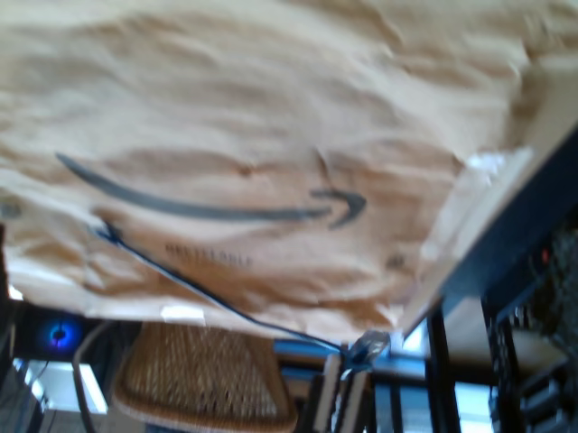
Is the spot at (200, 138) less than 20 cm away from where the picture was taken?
no

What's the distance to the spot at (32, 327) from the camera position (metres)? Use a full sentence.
The spot at (32, 327) is at a depth of 1.798 m.

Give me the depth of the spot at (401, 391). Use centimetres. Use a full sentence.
The z-distance from the camera to the spot at (401, 391) is 317.6 cm.

